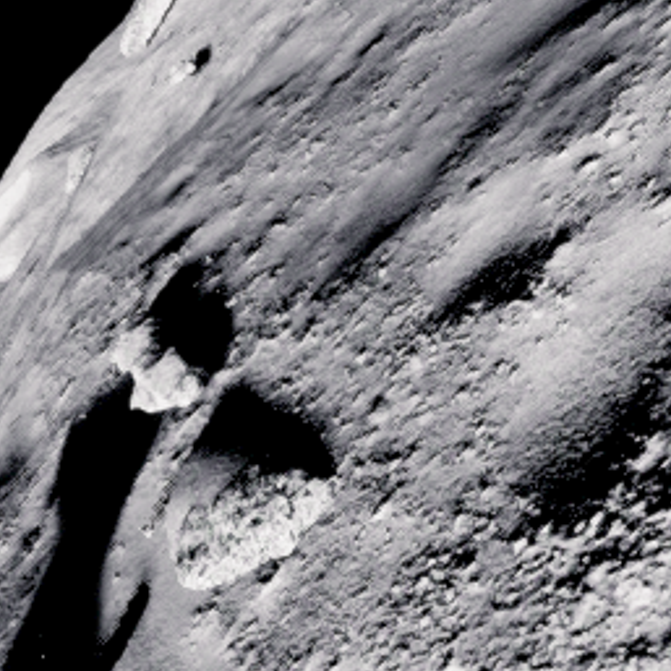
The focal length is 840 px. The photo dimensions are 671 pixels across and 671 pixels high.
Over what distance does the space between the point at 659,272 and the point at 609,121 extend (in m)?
0.95

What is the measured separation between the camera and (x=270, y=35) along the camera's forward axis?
9.73 m

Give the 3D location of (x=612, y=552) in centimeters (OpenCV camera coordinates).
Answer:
(76, 58, 227)

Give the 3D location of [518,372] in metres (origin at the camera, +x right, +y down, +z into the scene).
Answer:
(0.66, 0.12, 2.95)

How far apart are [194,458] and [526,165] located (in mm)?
2066

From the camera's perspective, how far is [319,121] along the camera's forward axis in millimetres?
6410

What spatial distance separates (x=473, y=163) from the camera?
4062 mm

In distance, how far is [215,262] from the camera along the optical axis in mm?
6012

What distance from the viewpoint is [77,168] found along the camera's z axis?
31.9 meters

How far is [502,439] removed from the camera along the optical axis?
283 cm

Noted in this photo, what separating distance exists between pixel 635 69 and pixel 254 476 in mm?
2404

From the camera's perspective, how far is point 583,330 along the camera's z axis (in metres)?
2.81

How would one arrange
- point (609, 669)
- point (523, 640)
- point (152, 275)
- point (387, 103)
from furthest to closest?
point (152, 275) > point (387, 103) > point (523, 640) > point (609, 669)

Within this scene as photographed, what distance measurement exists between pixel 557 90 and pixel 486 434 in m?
1.90

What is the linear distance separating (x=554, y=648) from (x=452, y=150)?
2792 mm

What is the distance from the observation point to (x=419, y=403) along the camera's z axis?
10.8ft

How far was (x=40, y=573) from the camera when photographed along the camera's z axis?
219 inches

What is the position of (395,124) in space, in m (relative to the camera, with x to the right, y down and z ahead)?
(0.40, -1.40, 5.35)

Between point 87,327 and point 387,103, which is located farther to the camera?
point 87,327

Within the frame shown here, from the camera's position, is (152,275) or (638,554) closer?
(638,554)

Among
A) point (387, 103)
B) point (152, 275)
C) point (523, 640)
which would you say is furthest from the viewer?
point (152, 275)

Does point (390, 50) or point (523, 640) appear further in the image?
point (390, 50)

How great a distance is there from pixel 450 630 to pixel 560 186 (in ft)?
5.84
